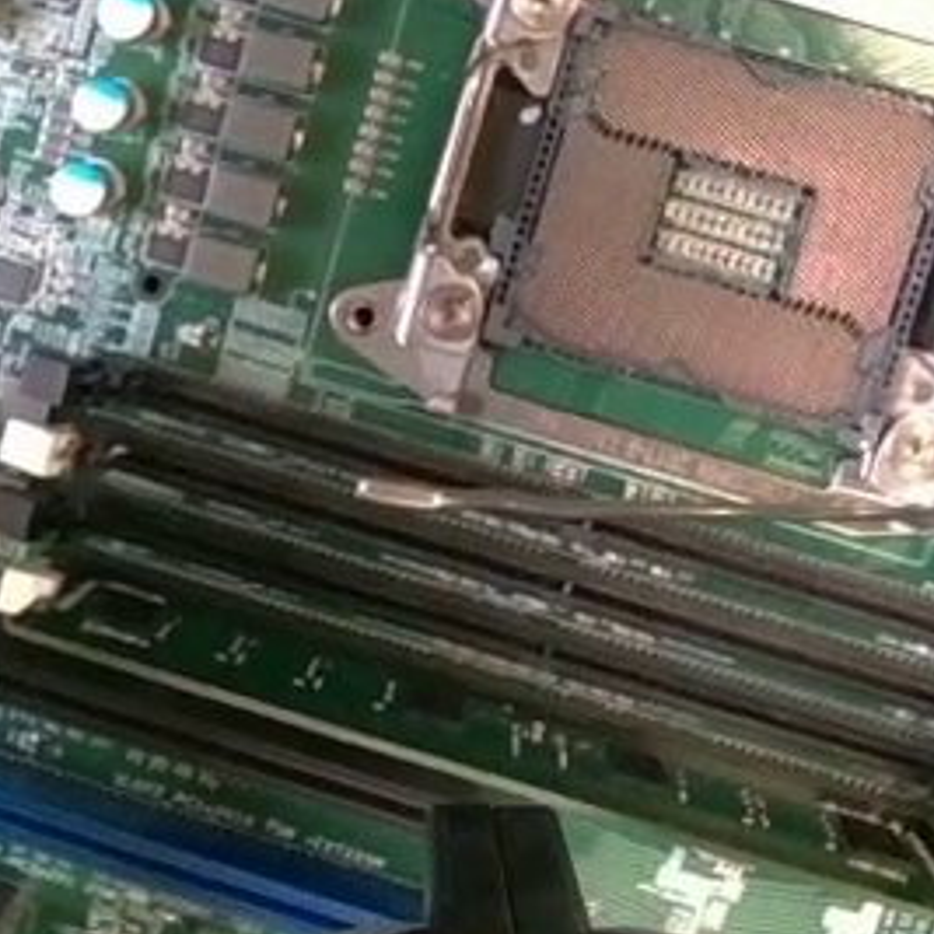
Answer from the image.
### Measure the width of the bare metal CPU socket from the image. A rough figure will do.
0.06 m

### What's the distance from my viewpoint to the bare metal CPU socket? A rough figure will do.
0.20 m

